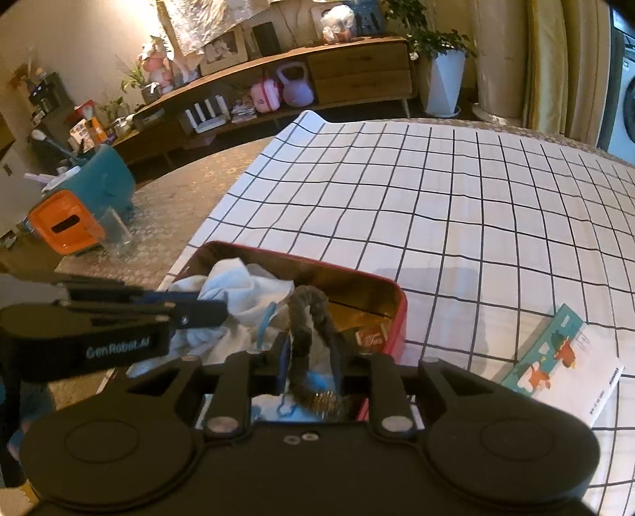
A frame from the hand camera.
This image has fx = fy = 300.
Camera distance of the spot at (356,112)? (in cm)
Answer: 147.8 cm
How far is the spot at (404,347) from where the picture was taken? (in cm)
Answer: 21.5 cm
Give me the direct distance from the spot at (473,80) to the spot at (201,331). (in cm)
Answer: 190.5 cm
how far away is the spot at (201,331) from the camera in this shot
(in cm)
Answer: 18.7 cm
